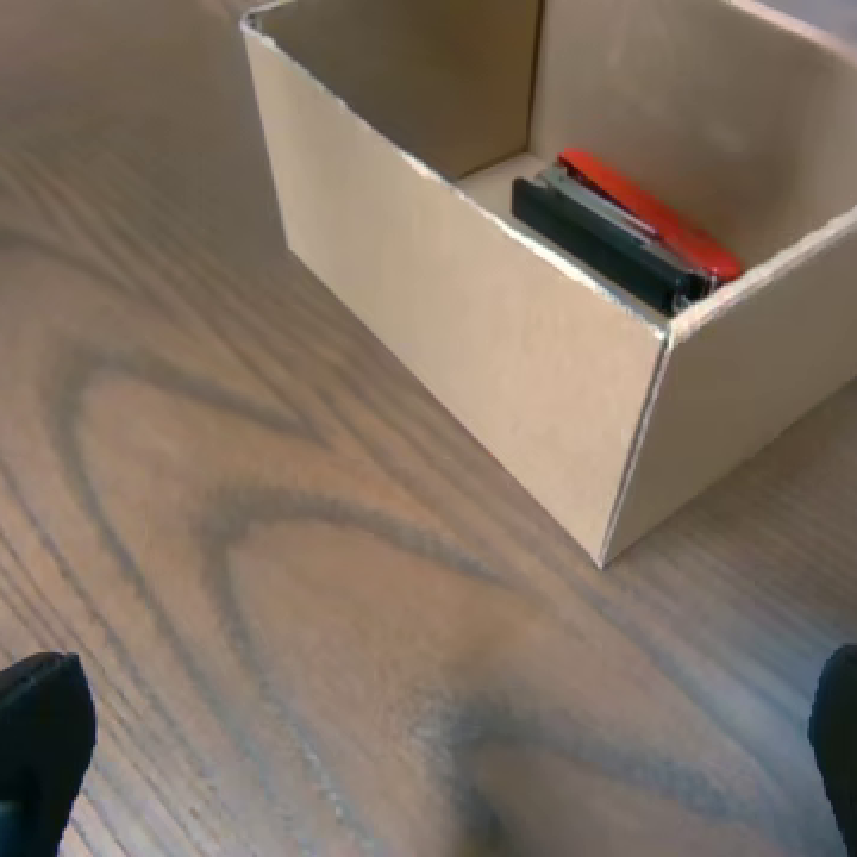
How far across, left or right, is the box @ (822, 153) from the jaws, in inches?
right 4.8
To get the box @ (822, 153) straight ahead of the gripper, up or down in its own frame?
up
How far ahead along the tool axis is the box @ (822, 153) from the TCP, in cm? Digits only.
19.5
